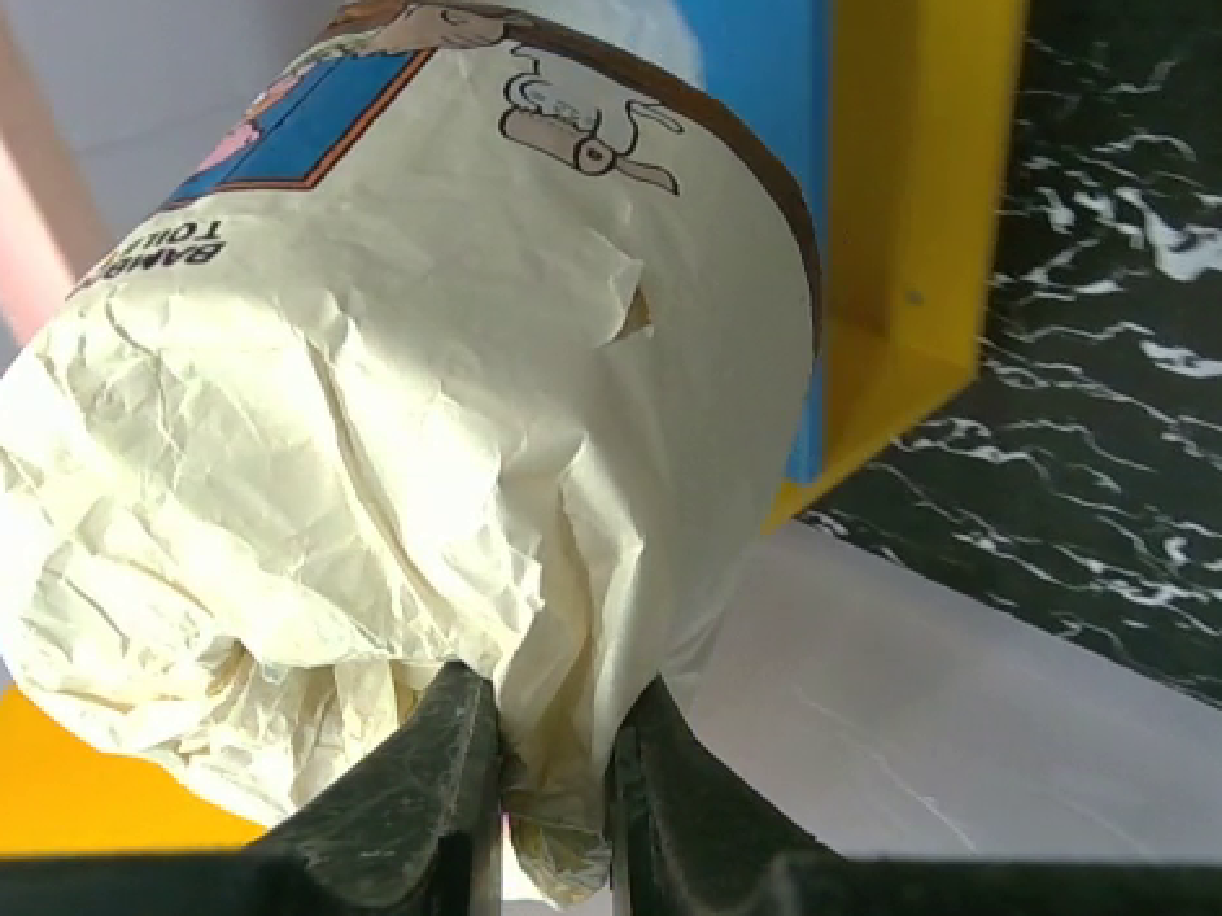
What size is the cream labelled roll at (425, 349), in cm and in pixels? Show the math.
True span ≈ 13.7 cm
Edge pixels: (218, 805), (569, 33)
Span in pixels = √((569 − 218)² + (805 − 33)²) = 848 px
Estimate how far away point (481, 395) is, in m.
0.110
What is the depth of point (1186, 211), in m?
0.430
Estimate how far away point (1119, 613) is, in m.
0.574
